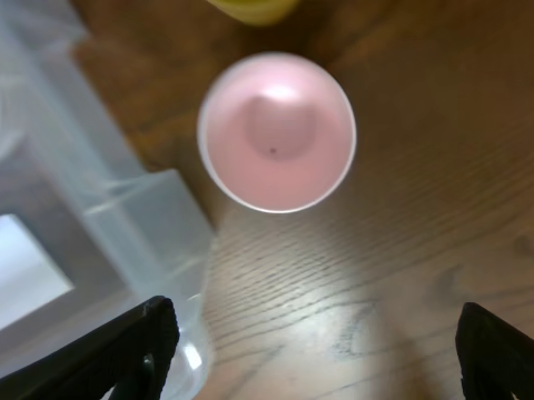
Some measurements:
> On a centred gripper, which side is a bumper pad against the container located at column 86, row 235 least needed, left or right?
Right.
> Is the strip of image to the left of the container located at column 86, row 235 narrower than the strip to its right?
Yes.
